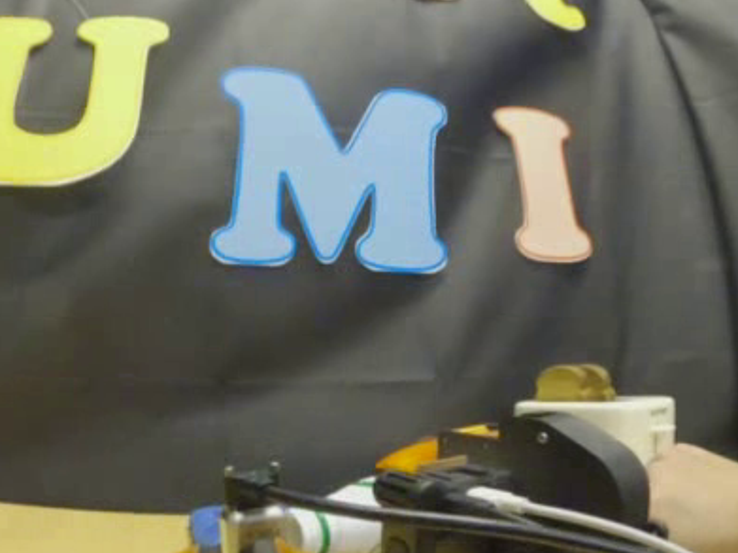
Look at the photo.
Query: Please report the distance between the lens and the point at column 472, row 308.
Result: Approx. 35.3 inches
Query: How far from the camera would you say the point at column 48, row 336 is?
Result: Approx. 27.0 inches
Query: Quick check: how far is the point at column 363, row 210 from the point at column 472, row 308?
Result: Approx. 9.0 inches
